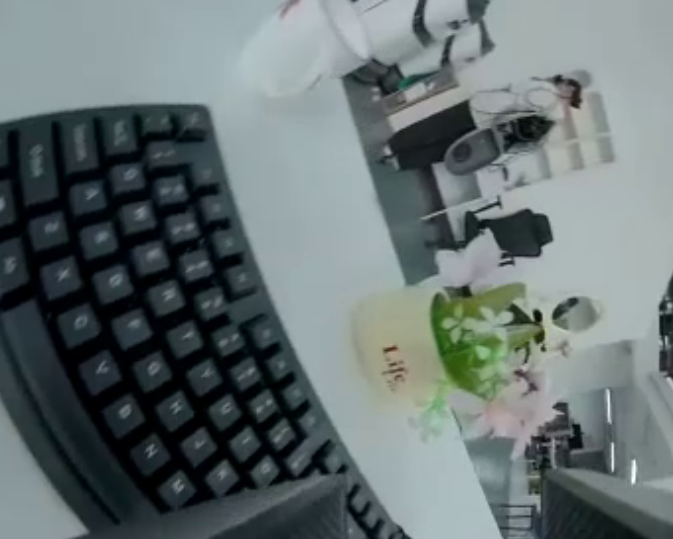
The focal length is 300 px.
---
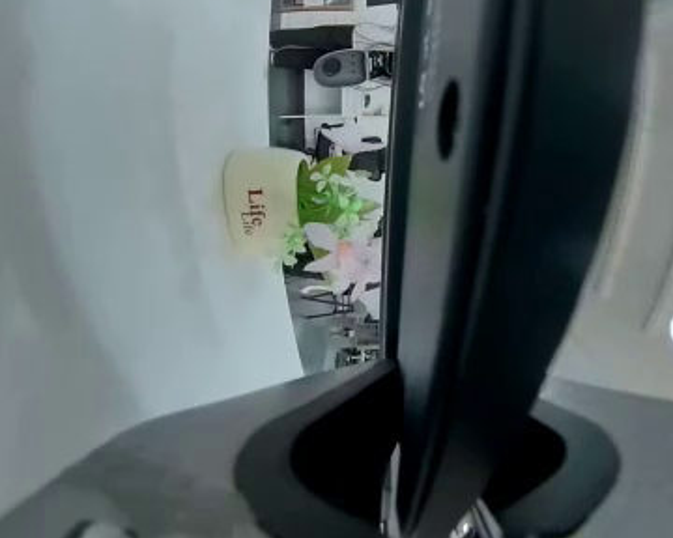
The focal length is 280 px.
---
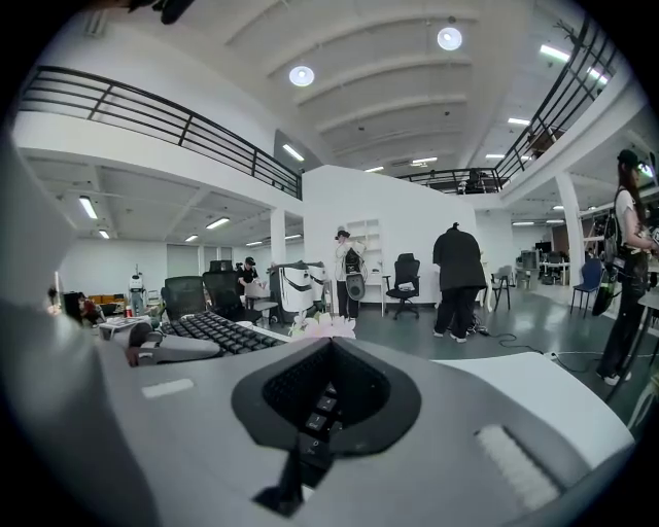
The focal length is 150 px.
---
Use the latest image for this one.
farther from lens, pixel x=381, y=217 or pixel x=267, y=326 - Pixel x=381, y=217.
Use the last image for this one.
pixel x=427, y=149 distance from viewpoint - 4.93 m.
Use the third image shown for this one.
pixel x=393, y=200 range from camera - 2.91 m.
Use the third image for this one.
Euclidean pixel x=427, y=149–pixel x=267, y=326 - 7.92 m.
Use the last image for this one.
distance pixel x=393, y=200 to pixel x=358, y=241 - 1.11 m.
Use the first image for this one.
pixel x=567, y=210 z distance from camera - 2.23 m.
